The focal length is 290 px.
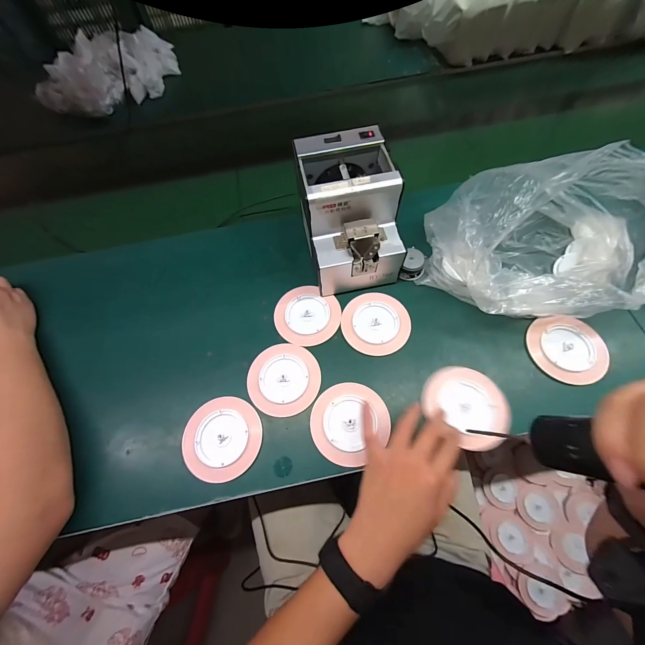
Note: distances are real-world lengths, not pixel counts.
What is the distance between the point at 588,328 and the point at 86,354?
0.73 metres

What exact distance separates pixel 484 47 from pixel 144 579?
1.32 meters

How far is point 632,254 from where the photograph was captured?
15.91 inches

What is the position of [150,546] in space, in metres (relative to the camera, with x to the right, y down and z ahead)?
(-0.294, 0.383, 0.495)

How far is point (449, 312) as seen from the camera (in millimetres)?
438

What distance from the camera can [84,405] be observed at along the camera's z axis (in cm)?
40.3

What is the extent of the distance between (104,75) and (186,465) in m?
0.92

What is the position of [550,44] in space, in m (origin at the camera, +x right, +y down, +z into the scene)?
(0.585, -0.712, 0.741)

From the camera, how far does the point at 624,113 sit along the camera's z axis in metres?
0.86

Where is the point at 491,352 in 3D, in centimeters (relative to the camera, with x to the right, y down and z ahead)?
(24.2, 4.2, 41.4)

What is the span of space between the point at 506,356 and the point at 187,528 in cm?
62.4

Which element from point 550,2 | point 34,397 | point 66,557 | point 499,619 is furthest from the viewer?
point 550,2

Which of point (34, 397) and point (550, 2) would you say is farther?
point (550, 2)

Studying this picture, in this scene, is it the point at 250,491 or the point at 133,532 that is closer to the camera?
the point at 250,491

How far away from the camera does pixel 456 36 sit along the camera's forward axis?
2.285 feet

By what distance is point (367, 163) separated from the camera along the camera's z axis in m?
0.42

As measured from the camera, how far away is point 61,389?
1.347 feet

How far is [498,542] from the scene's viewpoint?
29.00 inches

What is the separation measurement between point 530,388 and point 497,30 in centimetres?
85.6

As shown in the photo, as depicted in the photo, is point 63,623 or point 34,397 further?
point 63,623

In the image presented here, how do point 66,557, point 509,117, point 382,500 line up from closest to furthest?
point 382,500 < point 66,557 < point 509,117

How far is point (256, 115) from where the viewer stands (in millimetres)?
808

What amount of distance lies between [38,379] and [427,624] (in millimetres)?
614
